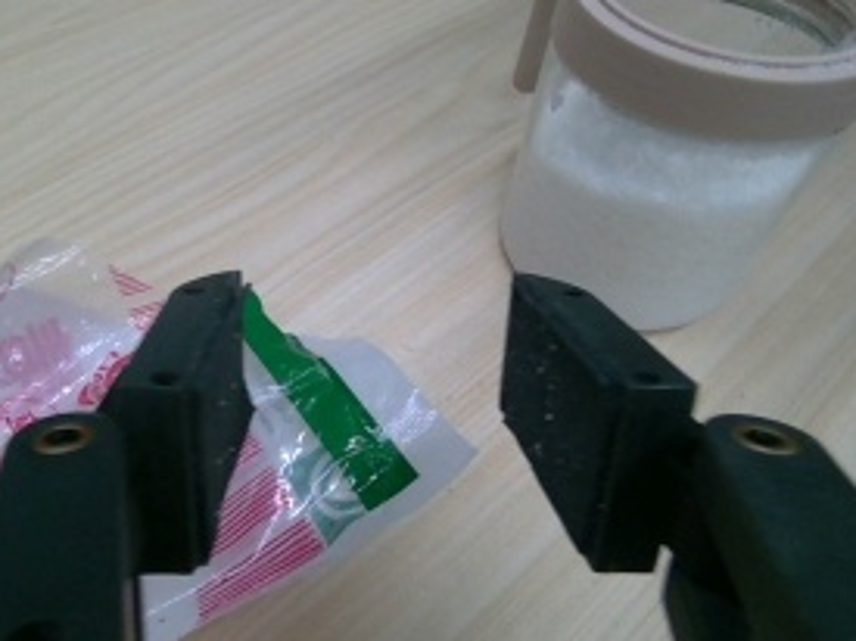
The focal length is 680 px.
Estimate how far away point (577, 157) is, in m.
0.183
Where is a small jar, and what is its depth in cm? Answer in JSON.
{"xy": [723, 54], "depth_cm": 14.7}
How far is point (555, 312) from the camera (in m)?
0.095
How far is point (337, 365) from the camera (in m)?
0.151
